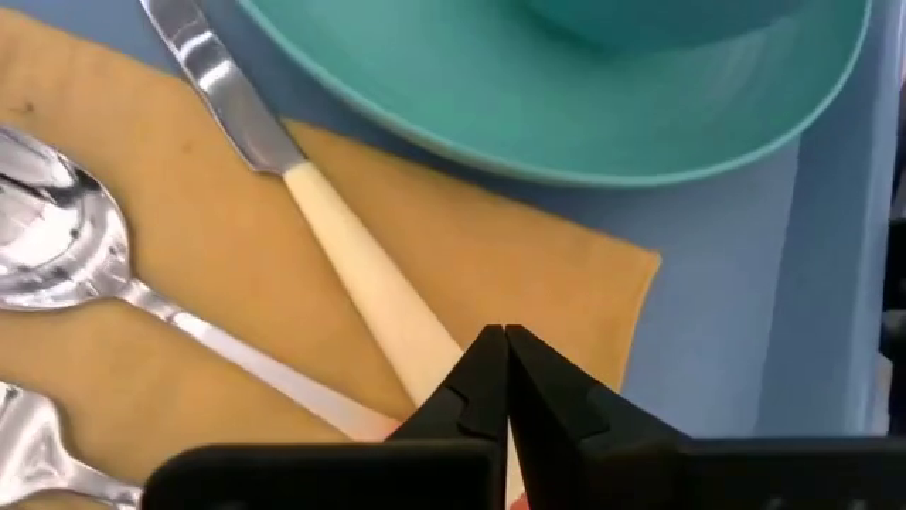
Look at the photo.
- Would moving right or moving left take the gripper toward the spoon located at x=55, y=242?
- Left
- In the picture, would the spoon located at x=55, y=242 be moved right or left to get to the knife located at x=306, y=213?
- Right
